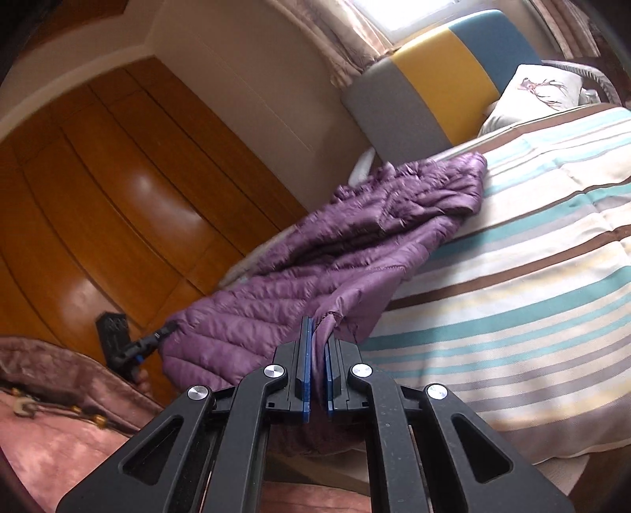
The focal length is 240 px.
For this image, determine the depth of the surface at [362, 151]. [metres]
1.50 m
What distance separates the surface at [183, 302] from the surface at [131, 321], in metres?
0.33 m
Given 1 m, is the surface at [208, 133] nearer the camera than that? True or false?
false
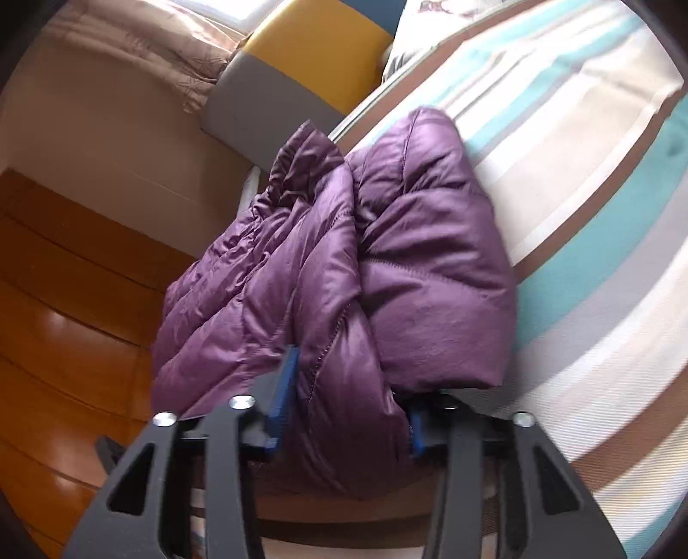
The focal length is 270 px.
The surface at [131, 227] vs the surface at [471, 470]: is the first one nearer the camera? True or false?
false
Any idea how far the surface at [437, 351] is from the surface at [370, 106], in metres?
0.28 m
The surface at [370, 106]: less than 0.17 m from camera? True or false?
false
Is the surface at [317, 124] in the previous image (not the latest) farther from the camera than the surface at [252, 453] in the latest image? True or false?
true
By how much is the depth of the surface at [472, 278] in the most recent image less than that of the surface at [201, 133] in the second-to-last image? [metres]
1.46 m
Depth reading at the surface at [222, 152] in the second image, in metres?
1.14 m
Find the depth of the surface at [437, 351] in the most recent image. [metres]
0.08 m
